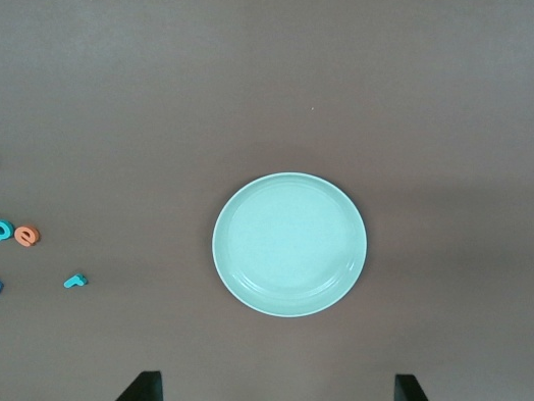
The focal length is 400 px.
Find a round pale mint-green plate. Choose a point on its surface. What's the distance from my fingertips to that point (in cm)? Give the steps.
Where the fingertips would meet: at (282, 383), depth ≈ 16.4 cm
Round pale mint-green plate: at (288, 235), depth ≈ 52.4 cm
Ahead = object depth - fingertip depth = 52.4 - 16.4 = 36.0 cm
Right of the fingertips ≈ -1.5 cm
Down from the fingertips ≈ -6.5 cm
Total distance = sqrt(ahead^2 + right^2 + down^2) = sqrt(36.0^2 + (-1.5)^2 + (-6.5)^2) = 36.6 cm
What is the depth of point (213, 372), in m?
0.601
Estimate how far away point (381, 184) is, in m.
0.511
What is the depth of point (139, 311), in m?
0.560
